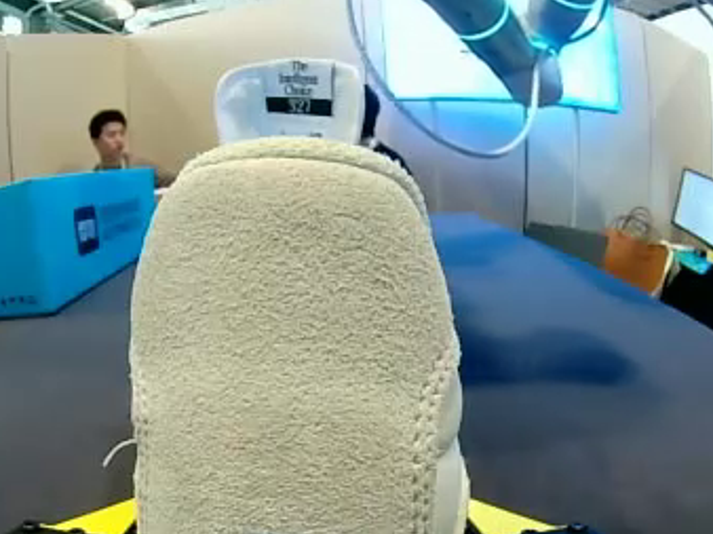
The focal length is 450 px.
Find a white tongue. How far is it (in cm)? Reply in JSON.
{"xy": [298, 351], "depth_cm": 7.2}
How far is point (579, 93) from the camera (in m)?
1.41
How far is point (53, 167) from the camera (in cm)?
210.2
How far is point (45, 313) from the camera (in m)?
0.41
